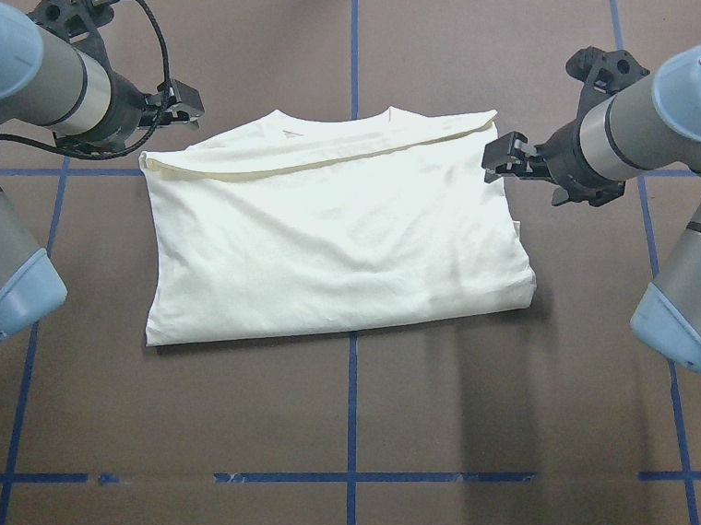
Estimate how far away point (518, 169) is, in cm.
70.4
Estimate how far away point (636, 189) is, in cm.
89.4
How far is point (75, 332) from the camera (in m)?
0.816
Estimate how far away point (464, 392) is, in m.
0.792
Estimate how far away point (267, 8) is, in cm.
99.4
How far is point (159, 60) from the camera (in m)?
0.963
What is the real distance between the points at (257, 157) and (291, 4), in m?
0.278
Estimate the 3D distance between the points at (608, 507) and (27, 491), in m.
0.672
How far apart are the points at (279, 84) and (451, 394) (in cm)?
50.6
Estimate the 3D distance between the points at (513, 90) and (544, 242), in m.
0.240
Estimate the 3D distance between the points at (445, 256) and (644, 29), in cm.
49.4
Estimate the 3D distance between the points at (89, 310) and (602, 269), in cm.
67.0
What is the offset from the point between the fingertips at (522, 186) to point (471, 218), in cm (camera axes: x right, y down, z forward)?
-4.9, 3.5, 7.3
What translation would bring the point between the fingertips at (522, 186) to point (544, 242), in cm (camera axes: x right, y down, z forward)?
5.0, 6.7, 8.6
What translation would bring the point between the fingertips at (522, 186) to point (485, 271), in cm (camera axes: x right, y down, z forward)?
-3.5, 10.4, 5.0
